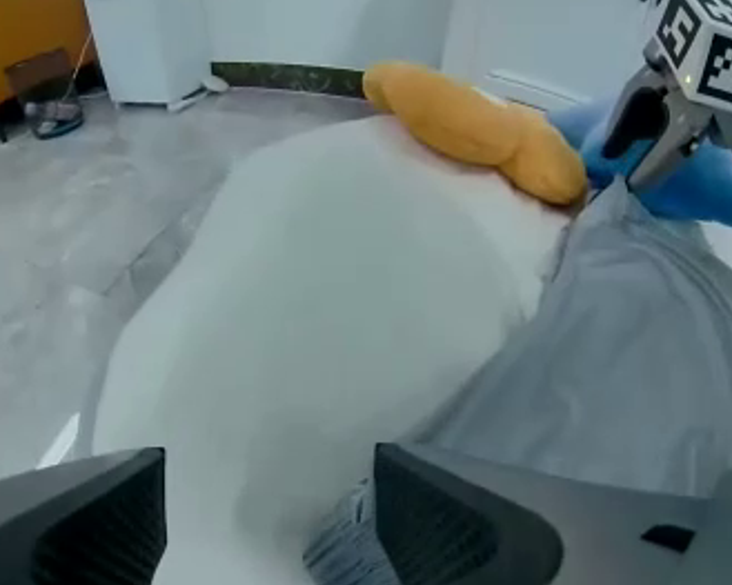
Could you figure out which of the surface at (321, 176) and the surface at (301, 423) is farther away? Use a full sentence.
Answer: Checking the surface at (321, 176) against the surface at (301, 423), the farther from the camera turns out to be the surface at (321, 176).
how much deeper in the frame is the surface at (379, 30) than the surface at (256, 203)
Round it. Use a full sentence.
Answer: Seen from the camera, the surface at (379, 30) lies further off than the surface at (256, 203) by about 0.66 m.
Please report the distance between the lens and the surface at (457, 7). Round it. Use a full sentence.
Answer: The surface at (457, 7) appears at a camera distance of 0.49 m.
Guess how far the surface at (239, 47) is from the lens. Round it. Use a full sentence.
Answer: From the viewpoint of this photo, the surface at (239, 47) is 0.97 m away.
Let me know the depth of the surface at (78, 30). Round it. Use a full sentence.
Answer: The surface at (78, 30) sits 0.75 m from the camera.
